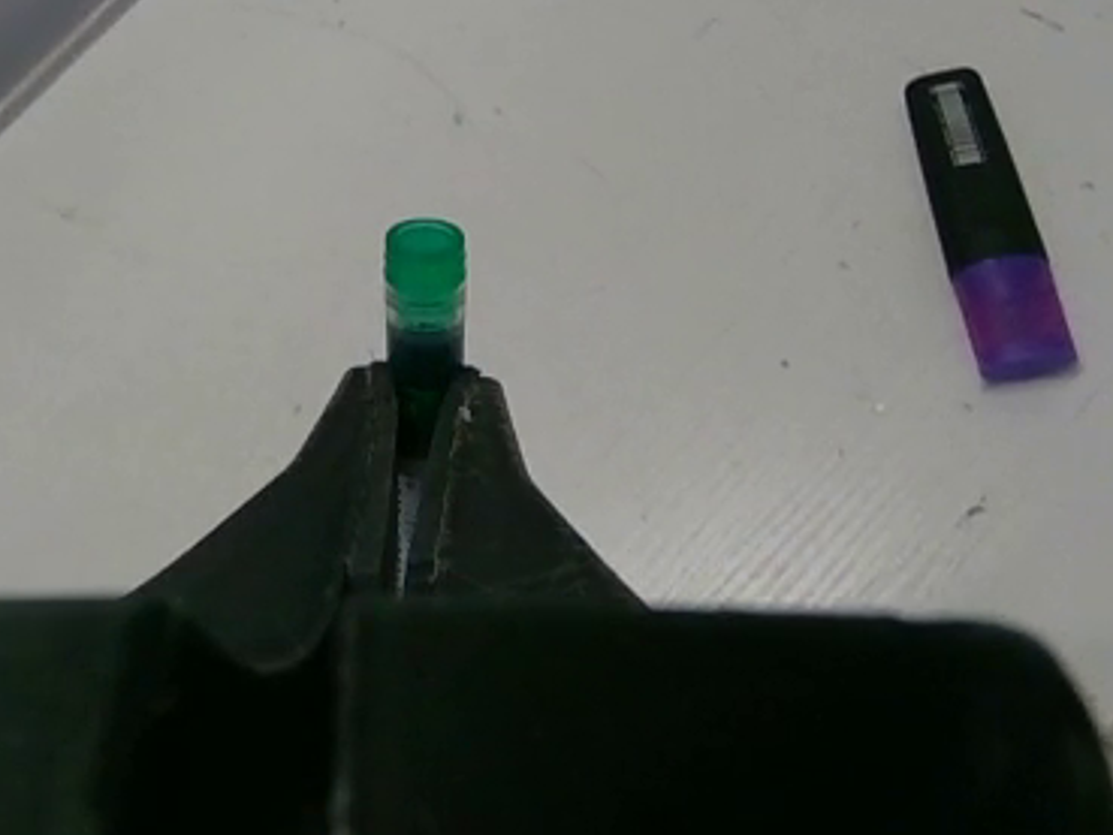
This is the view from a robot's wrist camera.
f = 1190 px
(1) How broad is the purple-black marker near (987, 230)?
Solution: approximately 26 mm
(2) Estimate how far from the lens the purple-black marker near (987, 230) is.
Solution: approximately 345 mm
